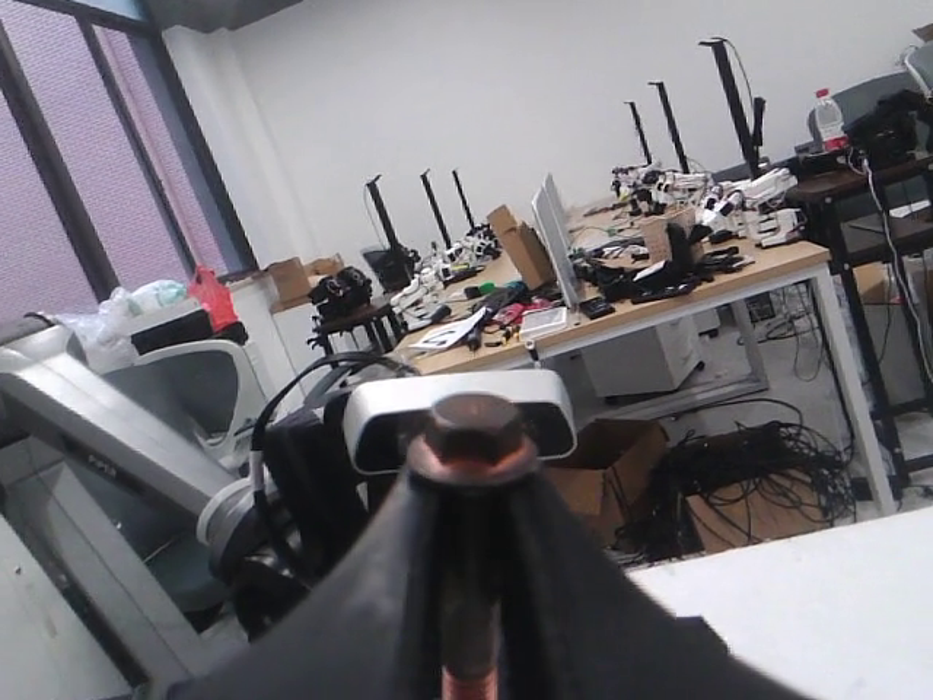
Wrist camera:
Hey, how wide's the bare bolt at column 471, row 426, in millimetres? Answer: approximately 14 mm
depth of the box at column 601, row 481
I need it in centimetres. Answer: approximately 209.1 cm
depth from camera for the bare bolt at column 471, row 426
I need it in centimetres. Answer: approximately 10.4 cm
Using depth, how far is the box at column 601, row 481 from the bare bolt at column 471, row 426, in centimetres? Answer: approximately 207.8 cm
